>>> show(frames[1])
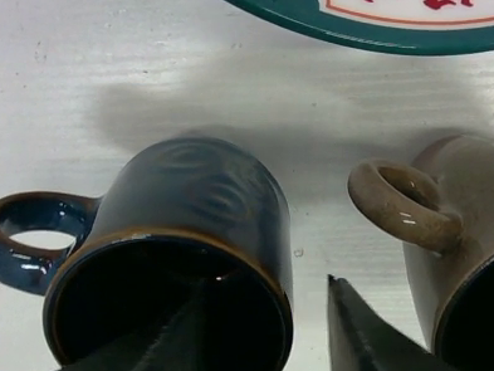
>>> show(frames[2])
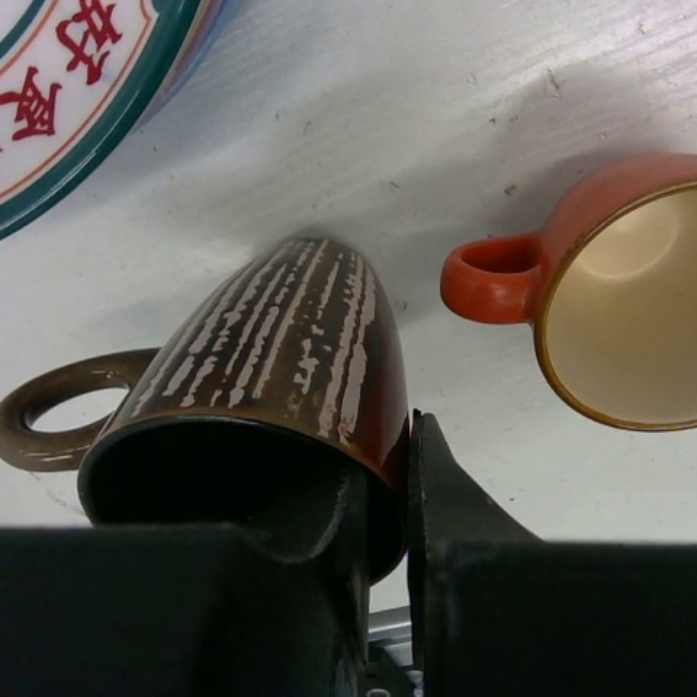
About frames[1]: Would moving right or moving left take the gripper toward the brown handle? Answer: right
